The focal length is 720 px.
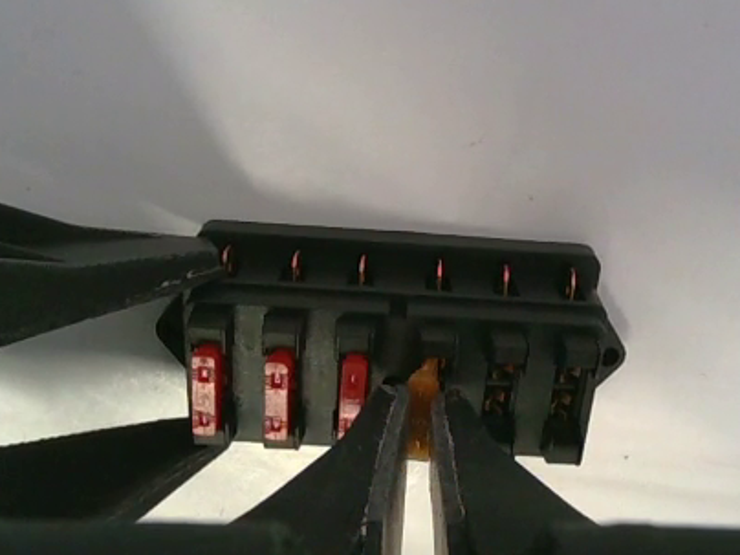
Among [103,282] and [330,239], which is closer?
[103,282]

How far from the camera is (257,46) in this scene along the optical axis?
0.525 feet

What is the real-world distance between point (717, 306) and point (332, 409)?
0.326 ft

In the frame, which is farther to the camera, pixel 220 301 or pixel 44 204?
pixel 44 204

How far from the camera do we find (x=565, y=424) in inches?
6.30

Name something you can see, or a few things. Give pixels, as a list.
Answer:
- orange fuse (424, 418)

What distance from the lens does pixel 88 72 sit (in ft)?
0.540

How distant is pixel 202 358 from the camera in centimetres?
15.1

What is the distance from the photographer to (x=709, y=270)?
0.171 metres

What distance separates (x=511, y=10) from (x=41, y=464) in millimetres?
140

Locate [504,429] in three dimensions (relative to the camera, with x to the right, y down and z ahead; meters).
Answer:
(0.031, 0.035, 0.160)

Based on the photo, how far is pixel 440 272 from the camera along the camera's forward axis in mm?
163

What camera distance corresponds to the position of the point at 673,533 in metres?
0.032

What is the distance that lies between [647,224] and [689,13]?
47 mm

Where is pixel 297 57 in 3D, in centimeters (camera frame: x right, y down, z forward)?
(-1.5, -4.7, 16.0)

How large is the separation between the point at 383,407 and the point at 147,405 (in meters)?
0.091

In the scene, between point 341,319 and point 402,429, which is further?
point 341,319

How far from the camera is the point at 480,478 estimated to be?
3.59 inches
